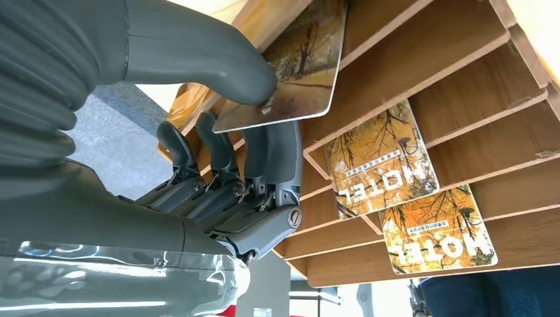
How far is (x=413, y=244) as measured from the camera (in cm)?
19.5

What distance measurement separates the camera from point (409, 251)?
0.641 ft

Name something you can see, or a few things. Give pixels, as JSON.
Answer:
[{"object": "card", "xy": [298, 66]}]
